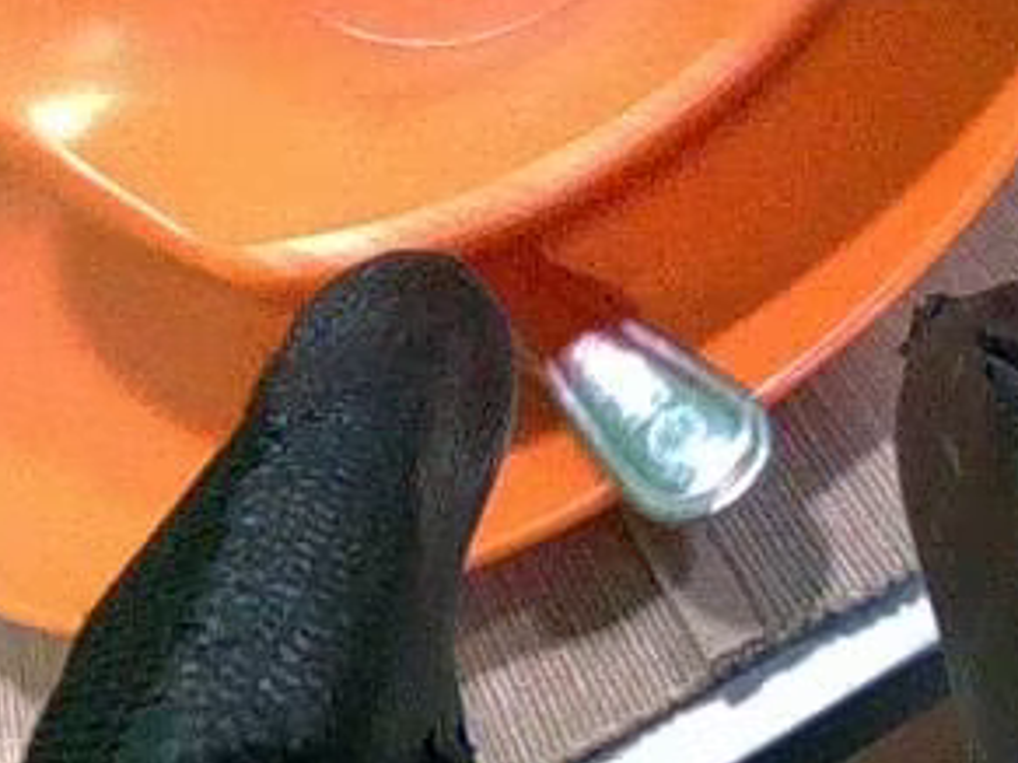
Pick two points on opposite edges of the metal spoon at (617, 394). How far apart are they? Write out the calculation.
True size ~ 1.8 cm
Edges: (581, 443), (663, 333)
Apparent size = sqrt((663 - 581)**2 + (443 - 333)**2) = 137 px
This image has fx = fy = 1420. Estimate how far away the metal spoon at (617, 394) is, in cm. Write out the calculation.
Depth = focal length * true size / apparent size = 1420 * 1.8 / 137 = 18.7 cm
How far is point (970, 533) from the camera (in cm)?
8.6
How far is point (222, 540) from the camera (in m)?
0.066
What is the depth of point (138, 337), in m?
0.232
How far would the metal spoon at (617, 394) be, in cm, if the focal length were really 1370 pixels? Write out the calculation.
Depth = focal length * true size / apparent size = 1370 * 1.8 / 137 = 18.0 cm
